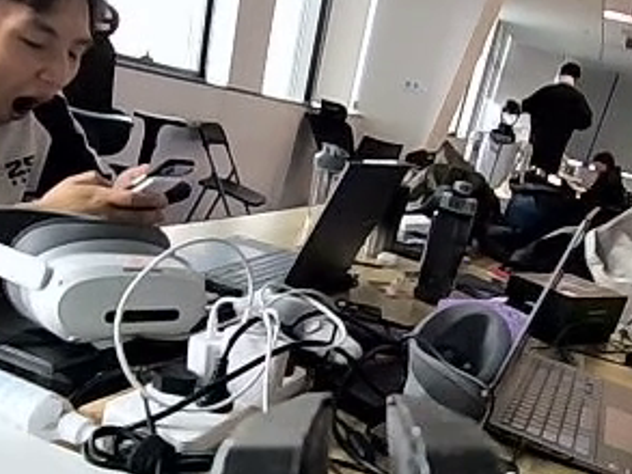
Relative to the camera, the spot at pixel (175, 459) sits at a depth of 0.481 metres.
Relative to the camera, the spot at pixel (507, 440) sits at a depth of 0.663 metres.
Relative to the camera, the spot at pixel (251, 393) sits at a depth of 0.570 metres.
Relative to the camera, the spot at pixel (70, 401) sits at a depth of 0.557 metres.
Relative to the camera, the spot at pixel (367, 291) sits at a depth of 1.170 metres.
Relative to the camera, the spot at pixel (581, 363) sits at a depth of 1.026 metres.
